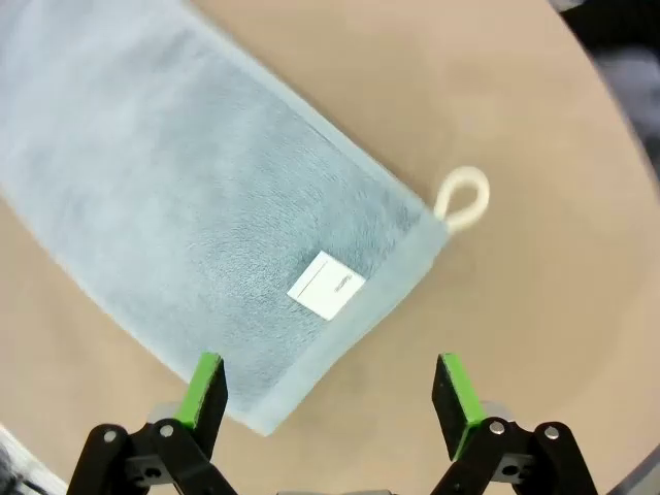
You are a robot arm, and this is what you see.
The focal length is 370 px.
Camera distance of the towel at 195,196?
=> 19.6 centimetres.
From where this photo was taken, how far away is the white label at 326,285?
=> 21.1 centimetres.
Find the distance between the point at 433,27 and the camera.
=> 17.5 centimetres.
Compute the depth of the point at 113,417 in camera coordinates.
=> 23.8 centimetres.
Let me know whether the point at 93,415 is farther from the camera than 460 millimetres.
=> No.
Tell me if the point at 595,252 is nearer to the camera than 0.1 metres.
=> No.
